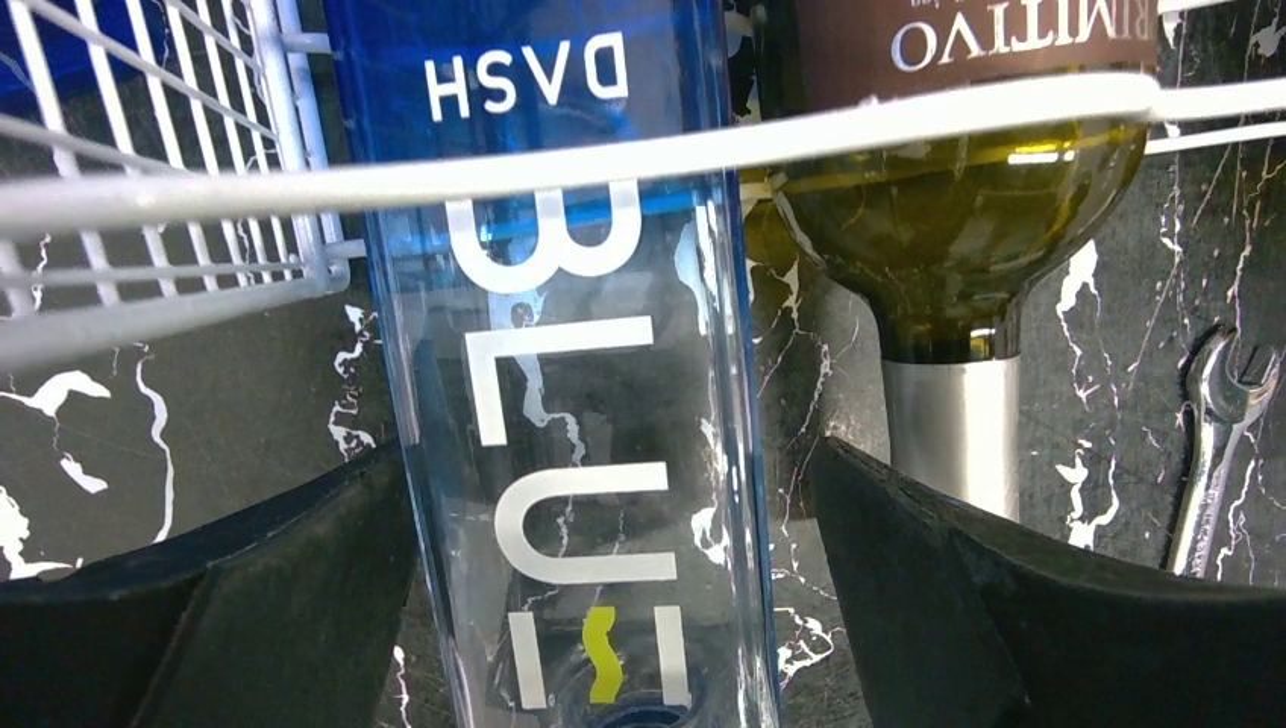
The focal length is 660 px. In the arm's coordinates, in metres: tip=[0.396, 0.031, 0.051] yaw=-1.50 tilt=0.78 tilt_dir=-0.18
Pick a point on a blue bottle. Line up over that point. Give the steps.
Blue bottle: pixel (564, 317)
Where the gripper would land: (620, 448)
Gap right in the image ~ -0.018 m
Gap up in the image ~ 0.032 m
Image right, in the arm's axes = (cos(yaw), sin(yaw)) = (cos(-1.50), sin(-1.50)) = (0.071, -0.997)
Image up, in the arm's axes = (-sin(yaw), cos(yaw)) = (0.997, 0.071)
Move = gap right * image right + gap up * image up = -0.018 * (0.071, -0.997) + 0.032 * (0.997, 0.071) = (0.031, 0.020) m
New position = tip + move = (0.396, 0.031) + (0.031, 0.020) = (0.427, 0.051) m
Distance to move = sqrt(0.031**2 + 0.020**2) = 0.037 m
Lined up already (within 0.02 m)? 0.037 >= 0.02, so no
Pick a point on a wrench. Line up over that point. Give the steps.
Wrench: pixel (1230, 401)
Where the gripper would land: (620, 448)
Gap right in the image ~ 0.228 m
Gap up in the image ~ -0.003 m
Image right, in the arm's axes = (cos(yaw), sin(yaw)) = (cos(-1.50), sin(-1.50)) = (0.071, -0.997)
Image up, in the arm's axes = (-sin(yaw), cos(yaw)) = (0.997, 0.071)
Move = gap right * image right + gap up * image up = 0.228 * (0.071, -0.997) + (-0.003) * (0.997, 0.071) = (0.013, -0.228) m
New position = tip + move = (0.396, 0.031) + (0.013, -0.228) = (0.409, -0.197) m
Distance to move = sqrt(0.013**2 + (-0.228)**2) = 0.228 m
Lined up already (within 0.02 m)? 0.228 >= 0.02, so no
